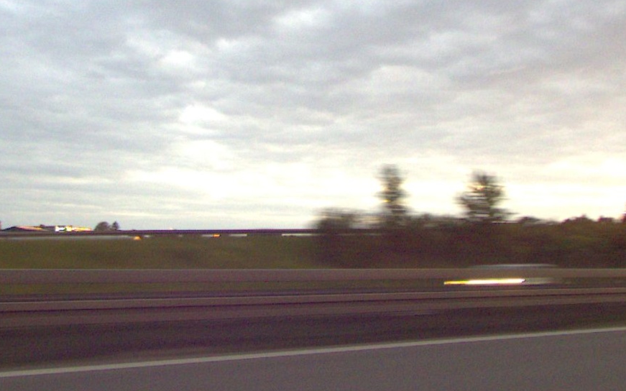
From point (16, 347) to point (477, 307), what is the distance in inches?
346

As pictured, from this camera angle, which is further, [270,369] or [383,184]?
[383,184]

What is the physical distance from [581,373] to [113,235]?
124ft

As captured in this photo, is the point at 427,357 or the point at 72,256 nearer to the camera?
the point at 427,357

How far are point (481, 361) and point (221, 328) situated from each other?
5.08 metres

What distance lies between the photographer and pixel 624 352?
431 inches

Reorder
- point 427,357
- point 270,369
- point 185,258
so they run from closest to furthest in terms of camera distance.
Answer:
point 270,369
point 427,357
point 185,258

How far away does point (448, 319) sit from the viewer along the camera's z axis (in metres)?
14.2

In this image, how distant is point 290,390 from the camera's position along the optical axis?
23.9 feet

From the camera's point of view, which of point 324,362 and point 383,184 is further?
point 383,184

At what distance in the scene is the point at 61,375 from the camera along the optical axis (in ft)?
25.4

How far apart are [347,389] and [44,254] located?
109ft

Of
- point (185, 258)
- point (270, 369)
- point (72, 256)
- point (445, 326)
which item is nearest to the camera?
point (270, 369)

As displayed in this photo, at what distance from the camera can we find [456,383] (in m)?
8.06

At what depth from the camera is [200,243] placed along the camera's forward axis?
44797 millimetres

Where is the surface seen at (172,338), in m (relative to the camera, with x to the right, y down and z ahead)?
(-2.18, 2.12, 10.69)

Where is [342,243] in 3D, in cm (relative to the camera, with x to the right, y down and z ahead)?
(192, 320, 4918)

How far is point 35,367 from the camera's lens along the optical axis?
26.5 ft

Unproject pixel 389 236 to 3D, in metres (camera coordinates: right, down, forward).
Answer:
(5.48, 2.85, 52.28)

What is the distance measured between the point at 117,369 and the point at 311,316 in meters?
6.46

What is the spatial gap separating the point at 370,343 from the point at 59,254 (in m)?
30.6

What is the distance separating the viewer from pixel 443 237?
5331 cm

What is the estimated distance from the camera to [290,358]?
948cm
